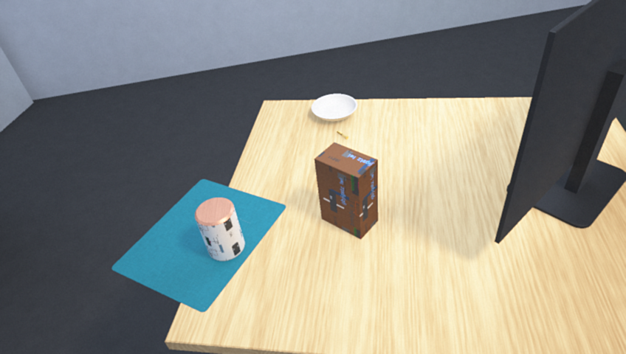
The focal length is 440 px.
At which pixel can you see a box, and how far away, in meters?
(348,189), 0.810 meters

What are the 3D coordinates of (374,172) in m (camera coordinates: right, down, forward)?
(0.114, -0.008, 0.815)

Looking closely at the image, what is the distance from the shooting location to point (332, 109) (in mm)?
1243

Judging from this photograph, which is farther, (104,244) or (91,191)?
(91,191)

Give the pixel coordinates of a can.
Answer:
(220, 228)

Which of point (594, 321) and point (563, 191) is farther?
point (563, 191)

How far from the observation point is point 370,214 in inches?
34.22

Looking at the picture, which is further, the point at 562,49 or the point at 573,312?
the point at 573,312

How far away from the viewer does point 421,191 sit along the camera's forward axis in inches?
38.03

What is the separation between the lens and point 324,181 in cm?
84.6

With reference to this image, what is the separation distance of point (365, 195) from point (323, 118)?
409mm

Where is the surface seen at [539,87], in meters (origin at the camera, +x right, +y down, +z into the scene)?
(0.284, -0.113, 0.553)

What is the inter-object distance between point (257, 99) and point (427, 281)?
212.2 centimetres

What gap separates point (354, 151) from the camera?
2.717ft

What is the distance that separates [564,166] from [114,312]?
156.4 cm

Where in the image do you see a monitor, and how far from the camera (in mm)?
(571,121), 727 mm

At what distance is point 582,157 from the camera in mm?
851

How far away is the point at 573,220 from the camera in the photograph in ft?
2.792

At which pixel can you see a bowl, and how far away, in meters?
[334,107], 1.250 meters

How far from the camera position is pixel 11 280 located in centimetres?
182.1

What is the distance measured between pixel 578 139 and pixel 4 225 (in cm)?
234.3
